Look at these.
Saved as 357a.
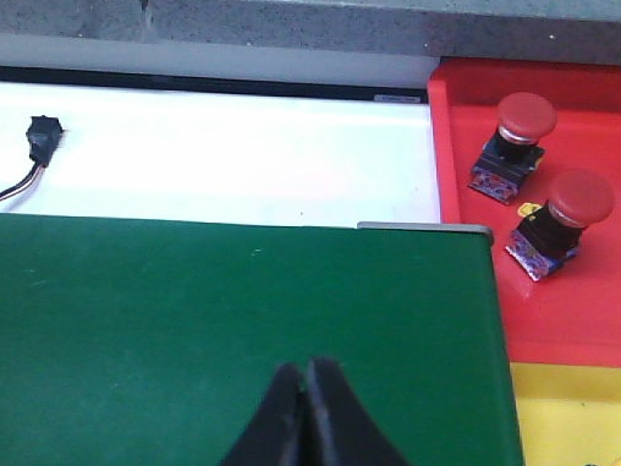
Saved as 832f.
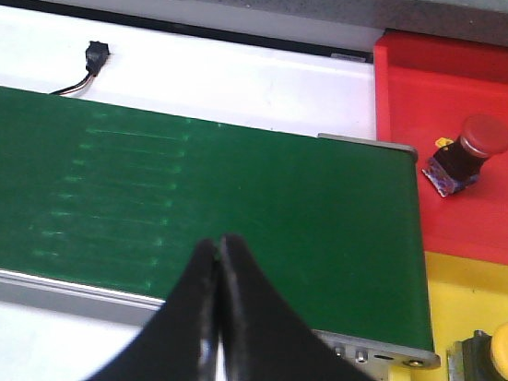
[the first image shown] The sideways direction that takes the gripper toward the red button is right.
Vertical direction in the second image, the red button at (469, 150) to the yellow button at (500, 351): down.
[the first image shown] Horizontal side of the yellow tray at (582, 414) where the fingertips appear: left
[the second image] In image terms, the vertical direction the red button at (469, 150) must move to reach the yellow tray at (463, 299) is down.
